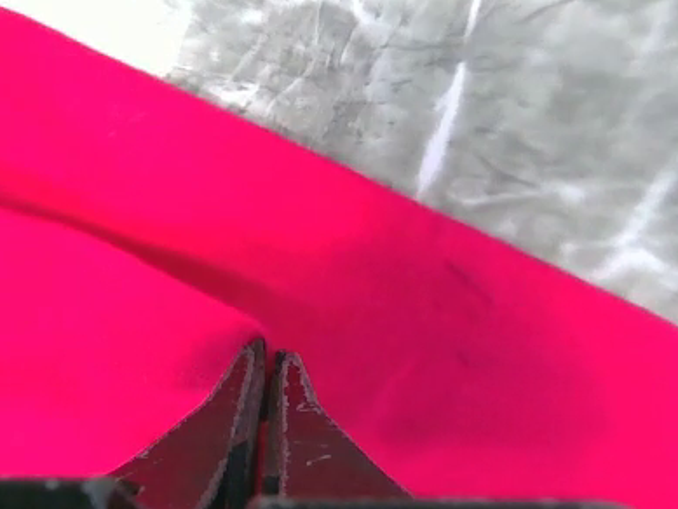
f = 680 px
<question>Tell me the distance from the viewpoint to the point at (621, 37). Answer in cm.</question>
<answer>Its depth is about 17.4 cm.</answer>
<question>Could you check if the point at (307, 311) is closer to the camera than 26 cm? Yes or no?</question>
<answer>Yes</answer>
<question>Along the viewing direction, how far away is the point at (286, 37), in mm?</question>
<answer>Depth: 161 mm.</answer>
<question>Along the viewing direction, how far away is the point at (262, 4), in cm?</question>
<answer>15.9 cm or so.</answer>
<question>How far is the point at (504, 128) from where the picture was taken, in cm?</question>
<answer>I'd estimate 17.5 cm.</answer>
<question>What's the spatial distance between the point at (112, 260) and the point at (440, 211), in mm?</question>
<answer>Just about 83 mm.</answer>
